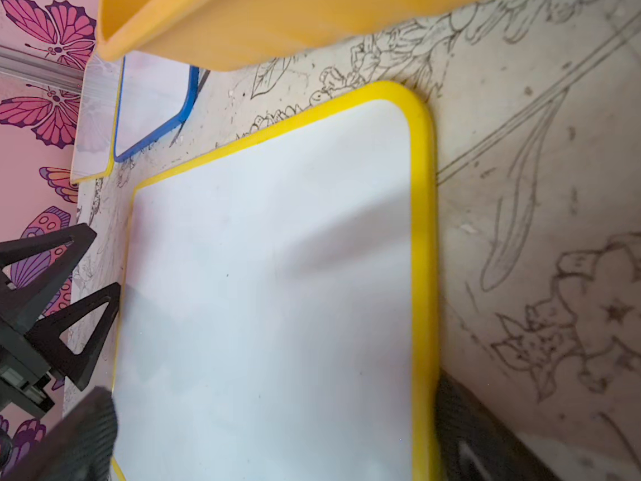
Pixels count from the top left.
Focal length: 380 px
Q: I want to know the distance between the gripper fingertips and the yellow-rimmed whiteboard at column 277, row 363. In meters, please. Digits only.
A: 0.058
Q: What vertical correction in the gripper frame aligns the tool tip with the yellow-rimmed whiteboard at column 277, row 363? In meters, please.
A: 0.037 down
